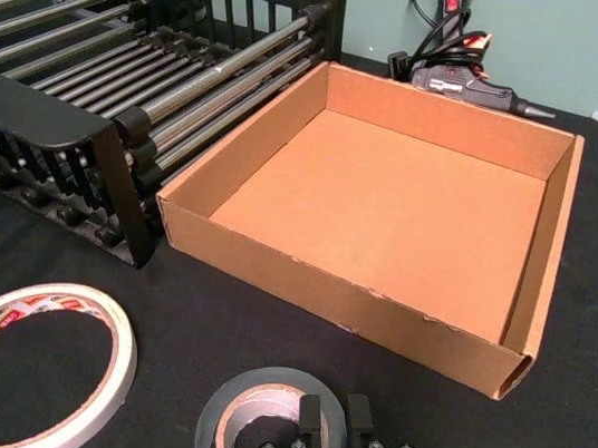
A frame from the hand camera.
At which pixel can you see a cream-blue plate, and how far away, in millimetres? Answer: The camera can't see the cream-blue plate from here.
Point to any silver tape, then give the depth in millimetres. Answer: [263, 414], 193mm
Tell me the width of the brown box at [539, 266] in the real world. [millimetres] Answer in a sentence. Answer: The brown box at [539, 266] measures 204mm across.
